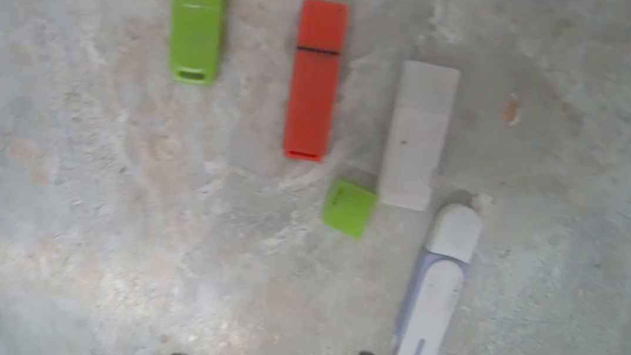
Input: Tapping the red drive seen at [316, 81] on its right side as the camera sees it: will that move the red drive seen at [316, 81] away from the white drive seen at [418, 135]?
Output: yes
Input: If this photo were rotated 180 degrees, would the lilac-white drive seen at [434, 291] end up right of centre?
Output: no
Input: If each half of the frame held a separate inventory, which half's inventory, right or left, would contain the white drive seen at [418, 135]?
Output: right
Input: Reading this photo left to right like a line of text, which comes first, the lilac-white drive seen at [434, 291] or the red drive seen at [316, 81]?
Output: the red drive
